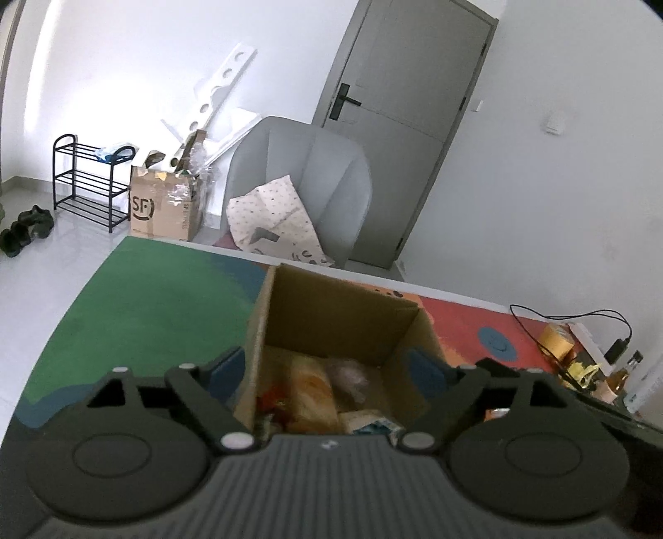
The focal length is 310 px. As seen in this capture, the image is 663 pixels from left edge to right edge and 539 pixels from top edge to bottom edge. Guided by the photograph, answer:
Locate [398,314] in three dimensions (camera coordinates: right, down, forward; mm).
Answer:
(70, 38, 302)

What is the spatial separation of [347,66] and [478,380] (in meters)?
1.869

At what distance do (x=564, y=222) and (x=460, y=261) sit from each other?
67.1 cm

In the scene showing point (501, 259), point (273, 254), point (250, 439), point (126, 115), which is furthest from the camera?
point (126, 115)

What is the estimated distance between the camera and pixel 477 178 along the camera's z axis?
4.905ft

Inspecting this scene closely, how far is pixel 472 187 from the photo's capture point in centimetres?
153.0

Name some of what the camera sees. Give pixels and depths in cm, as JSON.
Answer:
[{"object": "black shoe rack", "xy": [87, 183], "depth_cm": 157.1}, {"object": "grey chair", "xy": [298, 187], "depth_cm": 101.4}, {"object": "tape roll", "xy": [557, 338], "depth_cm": 50.0}, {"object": "open cardboard box", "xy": [336, 319], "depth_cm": 30.2}, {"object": "taped carton", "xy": [166, 203], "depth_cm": 148.5}]

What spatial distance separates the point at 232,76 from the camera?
1.391 meters

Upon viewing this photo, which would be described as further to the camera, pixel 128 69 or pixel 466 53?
pixel 466 53

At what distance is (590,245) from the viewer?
2.562 feet

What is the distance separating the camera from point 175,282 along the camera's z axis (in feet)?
1.175

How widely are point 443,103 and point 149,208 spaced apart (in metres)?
1.884

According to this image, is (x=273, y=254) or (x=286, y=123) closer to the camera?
(x=273, y=254)

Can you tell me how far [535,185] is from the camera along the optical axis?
1.071m

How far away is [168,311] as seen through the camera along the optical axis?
31.6cm

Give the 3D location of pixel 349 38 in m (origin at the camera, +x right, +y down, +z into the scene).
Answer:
(0.123, -1.366, 1.376)

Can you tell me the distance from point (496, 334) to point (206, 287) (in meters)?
0.508

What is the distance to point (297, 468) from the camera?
0.051m
